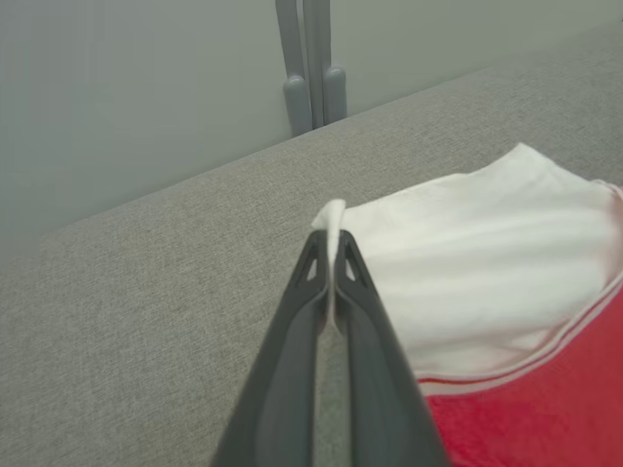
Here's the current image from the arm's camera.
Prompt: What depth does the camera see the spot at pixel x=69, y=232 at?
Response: 23.4cm.

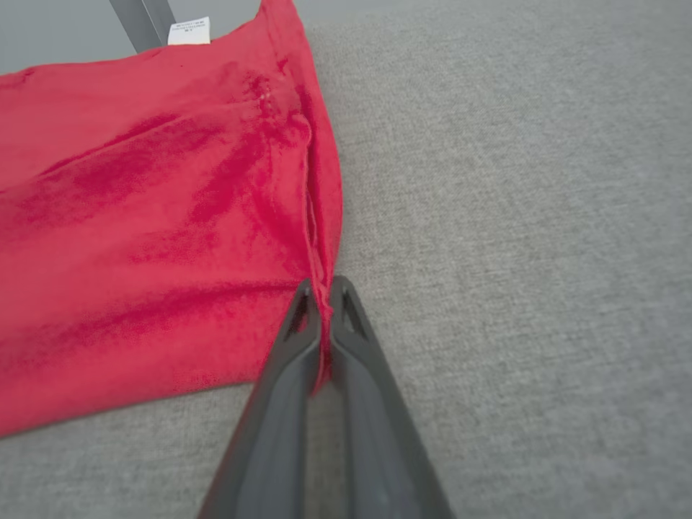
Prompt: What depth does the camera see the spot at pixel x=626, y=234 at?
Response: 11.5cm.

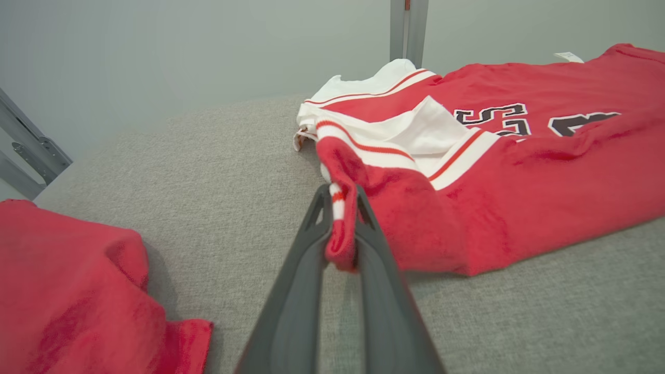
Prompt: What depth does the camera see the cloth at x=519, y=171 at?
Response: 16.7cm.

